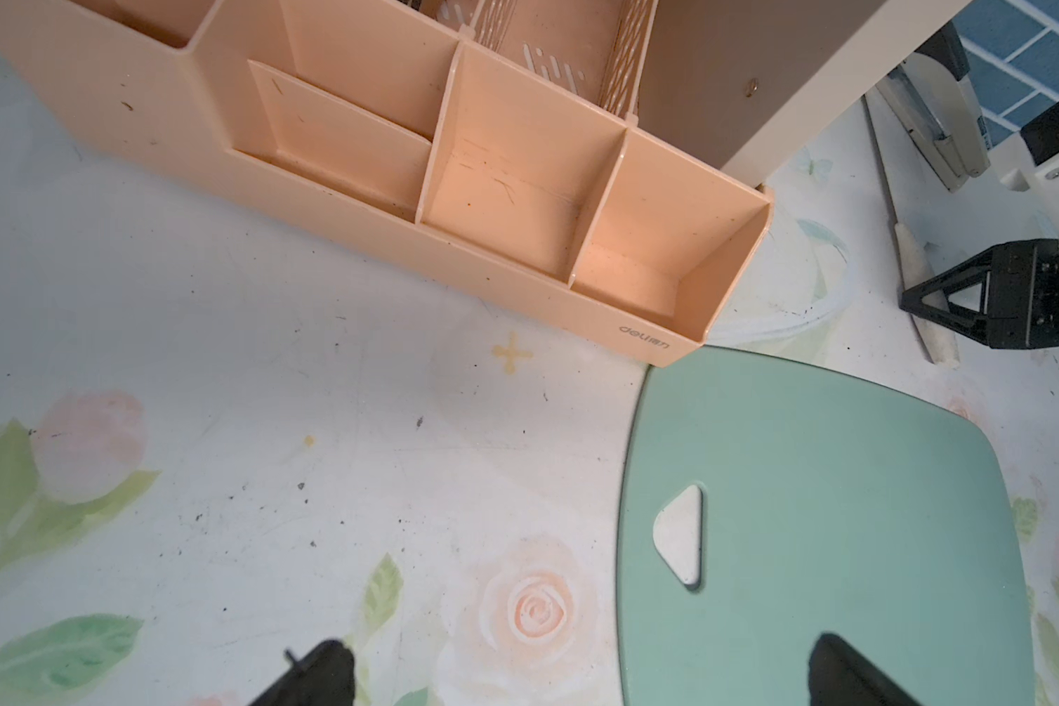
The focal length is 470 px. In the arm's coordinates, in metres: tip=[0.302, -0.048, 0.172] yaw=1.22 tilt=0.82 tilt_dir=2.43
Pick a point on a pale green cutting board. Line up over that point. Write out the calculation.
Pale green cutting board: pixel (858, 532)
Spot straight below the gripper: (469, 560)
Error right in the image ≈ 0.268 m
Error up in the image ≈ 0.009 m
Image right, in the arm's axes = (cos(yaw), sin(yaw)) = (cos(1.22), sin(1.22)) = (0.344, 0.939)
Image up, in the arm's axes = (-sin(yaw), cos(yaw)) = (-0.939, 0.344)
Move = error right * image right + error up * image up = 0.268 * (0.344, 0.939) + 0.009 * (-0.939, 0.344) = (0.084, 0.255) m
Goal = tip + move = (0.302, -0.048) + (0.084, 0.255) = (0.386, 0.207) m
Distance to move = sqrt(0.084^2 + 0.255^2) = 0.268 m
Lined up before the move (within 0.02 m)? 0.268 >= 0.02, so no
